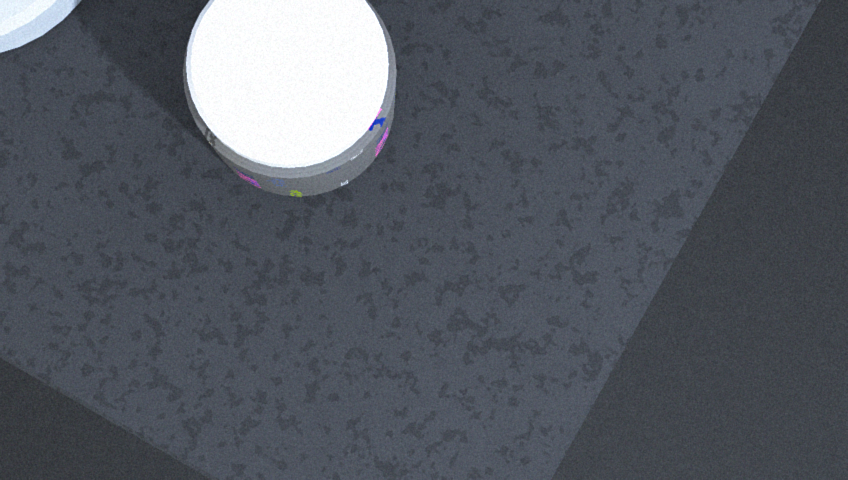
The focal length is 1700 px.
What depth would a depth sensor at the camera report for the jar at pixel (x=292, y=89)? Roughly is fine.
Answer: Roughly 616 millimeters from the viewpoint.
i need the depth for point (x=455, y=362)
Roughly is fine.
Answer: Roughly 705 millimeters from the viewpoint.
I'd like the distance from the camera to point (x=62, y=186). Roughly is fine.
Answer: Somewhere near 706 millimeters.
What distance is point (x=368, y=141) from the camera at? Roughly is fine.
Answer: 635 millimeters from the camera.
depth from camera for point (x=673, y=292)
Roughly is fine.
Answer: Somewhere near 1365 millimeters.
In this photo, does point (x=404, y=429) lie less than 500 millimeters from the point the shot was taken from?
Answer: nope
